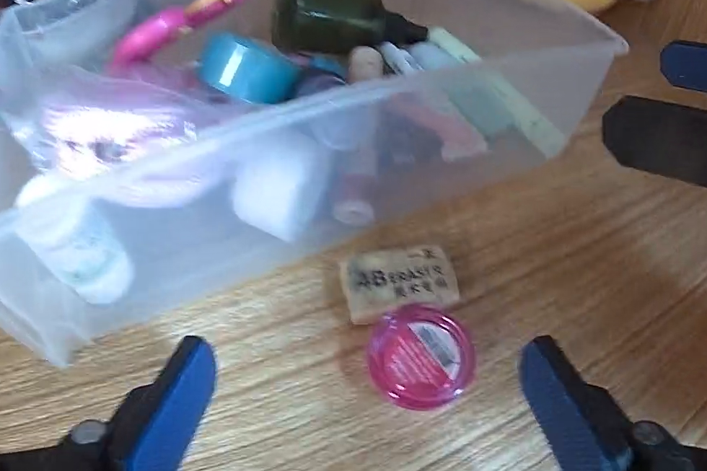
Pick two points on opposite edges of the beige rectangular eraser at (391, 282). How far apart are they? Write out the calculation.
Actual size ≈ 4.1 cm
Edge pixels: (342, 293), (453, 269)
Apparent size = √((453 − 342)² + (293 − 269)²) = 114 px
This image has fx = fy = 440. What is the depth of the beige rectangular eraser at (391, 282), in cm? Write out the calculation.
Depth = focal length × actual size ÷ apparent size = 440 × 4.1 ÷ 114 = 15.8 cm
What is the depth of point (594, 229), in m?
0.189
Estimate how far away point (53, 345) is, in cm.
12.3
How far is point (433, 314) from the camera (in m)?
0.149
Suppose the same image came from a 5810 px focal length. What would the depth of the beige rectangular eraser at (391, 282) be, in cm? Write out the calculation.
Depth = focal length × actual size ÷ apparent size = 5810 × 4.1 ÷ 114 = 209.0 cm
